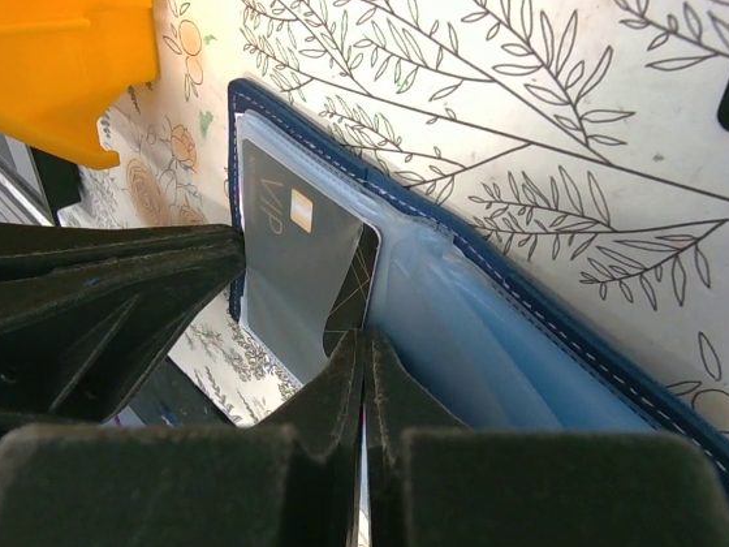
What is the depth value of the surface at (60, 138) (centimetres)? No need to be exact.
Answer: 17
Range to the surface at (674, 504) (centimetres)? No need to be exact.
Answer: 3
Distance from the surface at (387, 335) to the surface at (674, 504) (centimetres)? No need to be exact.
Answer: 11
